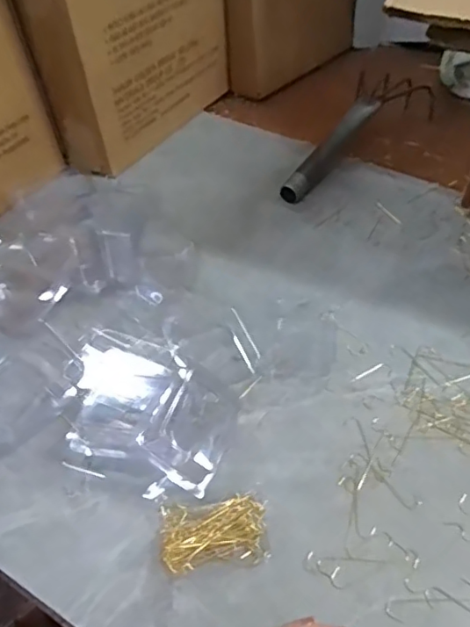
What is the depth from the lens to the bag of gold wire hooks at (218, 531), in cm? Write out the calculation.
Edges: (159, 543), (265, 526)
Real span parallel to the image plane ≈ 7.5 cm
Apparent span = √((265 − 159)² + (543 − 526)²) = 107 px
Focal length ≈ 550 px
Depth = focal length × real span / apparent span = 550 × 7.5 / 107 = 38.6 cm
